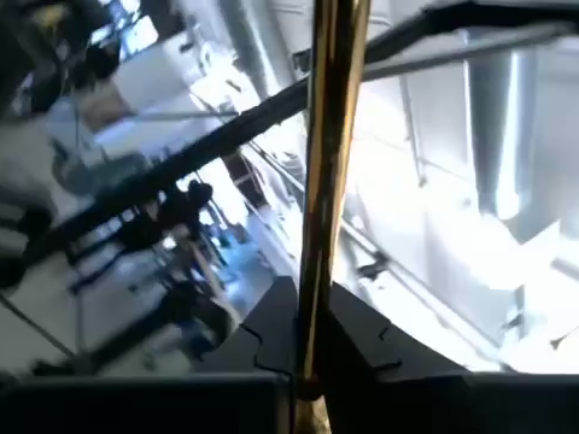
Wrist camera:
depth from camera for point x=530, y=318 Roughly 3183 millimetres.
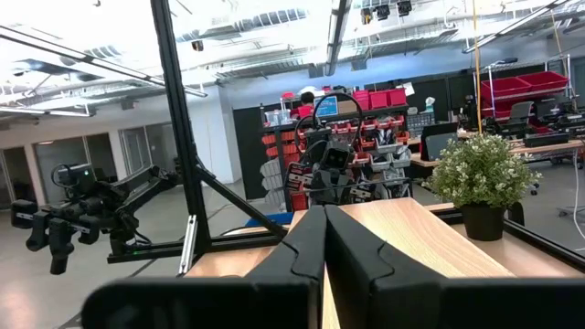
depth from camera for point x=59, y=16 Roughly 3325 millimetres.
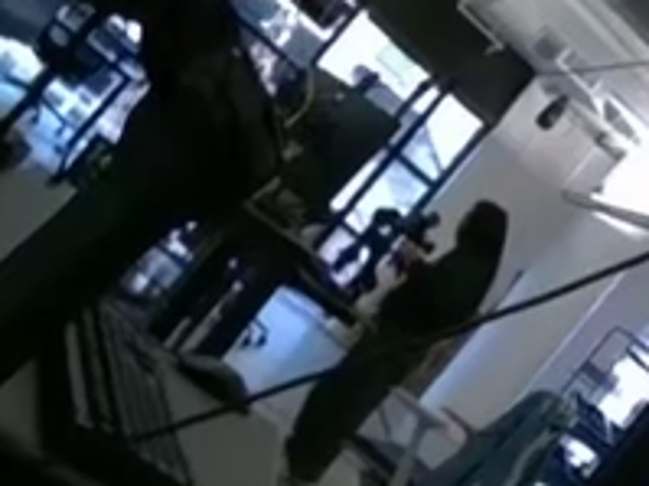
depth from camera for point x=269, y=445 Roughly 1389 millimetres.
